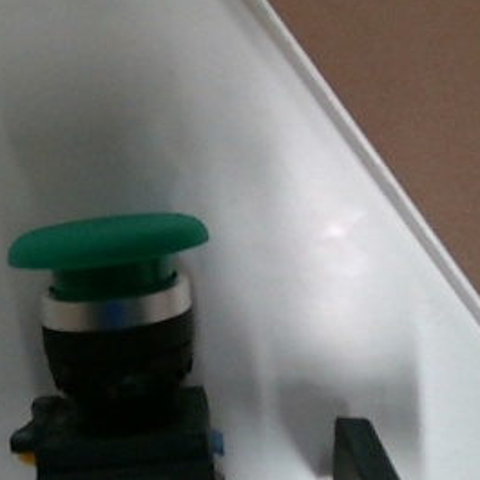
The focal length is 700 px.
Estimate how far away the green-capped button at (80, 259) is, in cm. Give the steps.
Physical size ≈ 3.1 cm
Endpoints: (13, 266), (179, 251)
Apparent size = √((179 - 13)² + (266 - 251)²) = 167 px
Depth = focal length × physical size / apparent size = 700 × 3.1 / 167 = 13.0 cm
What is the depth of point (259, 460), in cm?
16.6
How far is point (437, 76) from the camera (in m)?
0.21
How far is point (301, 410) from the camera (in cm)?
16.7
